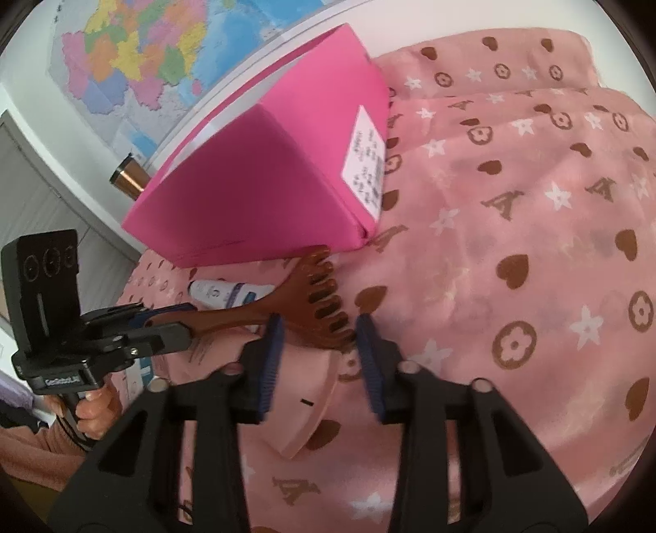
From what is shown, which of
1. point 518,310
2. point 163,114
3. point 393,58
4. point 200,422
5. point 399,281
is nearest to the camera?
point 200,422

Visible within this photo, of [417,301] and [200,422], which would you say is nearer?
[200,422]

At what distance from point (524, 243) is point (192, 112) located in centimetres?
54.5

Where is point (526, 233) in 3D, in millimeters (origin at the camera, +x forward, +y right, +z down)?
(95, 105, -12)

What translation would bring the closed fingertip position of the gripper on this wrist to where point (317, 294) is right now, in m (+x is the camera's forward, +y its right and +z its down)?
(0.006, -0.002, -0.016)

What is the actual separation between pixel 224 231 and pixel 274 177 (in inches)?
3.24

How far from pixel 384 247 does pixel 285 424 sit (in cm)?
11.2

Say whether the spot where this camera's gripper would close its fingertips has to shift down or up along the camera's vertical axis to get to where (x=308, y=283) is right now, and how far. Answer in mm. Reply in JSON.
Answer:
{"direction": "up", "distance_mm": 22}

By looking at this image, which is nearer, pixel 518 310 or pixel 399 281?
pixel 518 310

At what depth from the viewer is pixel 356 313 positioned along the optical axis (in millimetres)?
131

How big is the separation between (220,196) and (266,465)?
157 millimetres

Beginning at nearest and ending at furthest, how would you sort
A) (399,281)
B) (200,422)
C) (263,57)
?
(200,422), (399,281), (263,57)

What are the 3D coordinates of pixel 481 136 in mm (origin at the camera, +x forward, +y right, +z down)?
(142, 120, -89)

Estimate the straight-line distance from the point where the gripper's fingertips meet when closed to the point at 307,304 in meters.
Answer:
0.014

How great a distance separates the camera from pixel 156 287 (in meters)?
0.336

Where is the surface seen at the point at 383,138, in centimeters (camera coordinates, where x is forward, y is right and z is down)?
(19.5, 5.7, -10.2)

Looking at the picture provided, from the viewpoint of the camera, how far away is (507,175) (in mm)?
116

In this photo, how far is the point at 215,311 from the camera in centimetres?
14.0

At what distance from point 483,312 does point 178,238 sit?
9.81 inches

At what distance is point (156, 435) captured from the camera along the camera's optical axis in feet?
0.148

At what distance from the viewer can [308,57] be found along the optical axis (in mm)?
109

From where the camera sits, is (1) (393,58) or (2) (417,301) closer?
(2) (417,301)

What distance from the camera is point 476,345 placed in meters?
0.086

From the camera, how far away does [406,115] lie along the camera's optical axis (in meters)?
0.215

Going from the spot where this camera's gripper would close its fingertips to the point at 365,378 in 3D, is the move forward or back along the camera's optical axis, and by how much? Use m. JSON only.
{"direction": "back", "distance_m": 0.042}

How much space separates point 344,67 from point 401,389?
0.199 meters

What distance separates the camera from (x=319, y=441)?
96 mm
